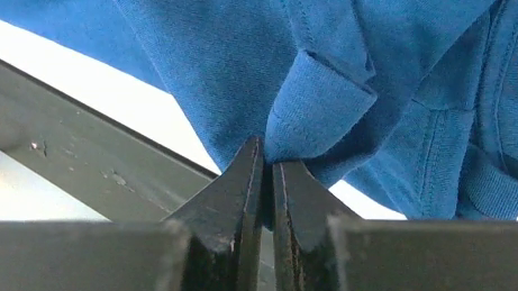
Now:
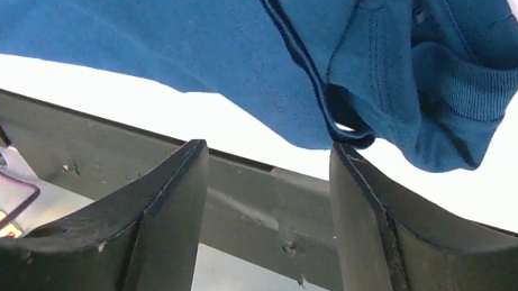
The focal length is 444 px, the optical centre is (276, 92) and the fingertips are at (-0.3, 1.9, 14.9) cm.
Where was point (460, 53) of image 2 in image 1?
[493, 159]
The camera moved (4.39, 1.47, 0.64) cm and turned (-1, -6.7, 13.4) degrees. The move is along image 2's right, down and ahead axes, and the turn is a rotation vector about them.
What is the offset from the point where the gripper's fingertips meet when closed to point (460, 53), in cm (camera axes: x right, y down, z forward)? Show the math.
In image 1: (493, 159)
Lens distortion: small
With the camera's turn undone = (493, 159) rotated by (1, 6.7, -13.4) degrees = (570, 94)
Disparity in x = 570 − 460 = 110 px
Pixels from centre = 570 − 276 = 294 px
Depth = (focal length × move right − pixels from centre × move ahead) / disparity = (444 × 4.39 − 294 × 0.64) / 110 = (1949.16 − 188.16) / 110 = 1761 / 110 = 16.0 cm
Right of the camera = (x − centre x) × depth / focal length = (460 − 276) × 16.0 / 444 = 6.6 cm
Down from the camera = (y − centre y) × depth / focal length = (53 − 92) × 16.0 / 444 = -1.4 cm
From the fingertips = (right, down, depth) − fingertips = (6.6, -1.4, 16.0) − (-0.3, 1.9, 14.9) = (6.9, -3.3, 1.1) cm
Is that point where the fingertips would close? no
